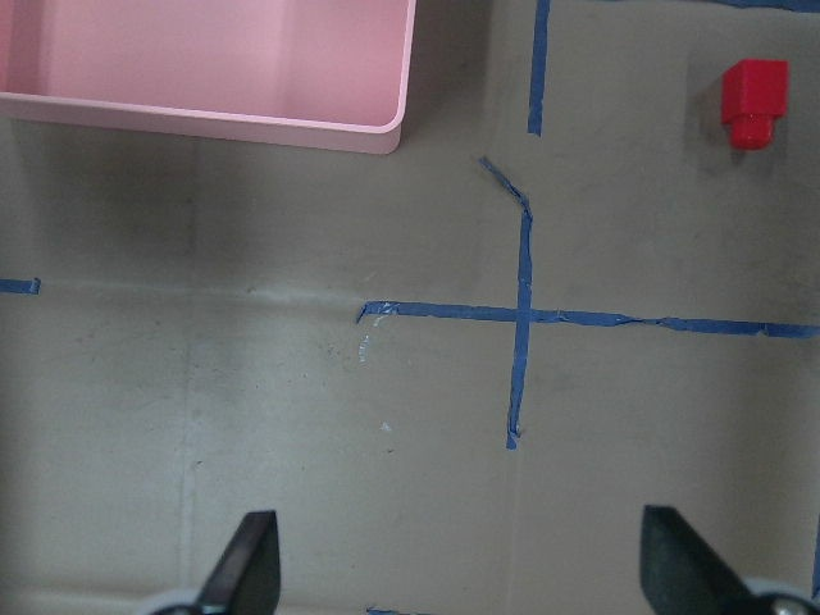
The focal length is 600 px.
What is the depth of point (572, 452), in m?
0.45
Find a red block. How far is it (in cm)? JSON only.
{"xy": [754, 104], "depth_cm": 40.4}
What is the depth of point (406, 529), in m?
0.46
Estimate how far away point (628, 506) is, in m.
0.45
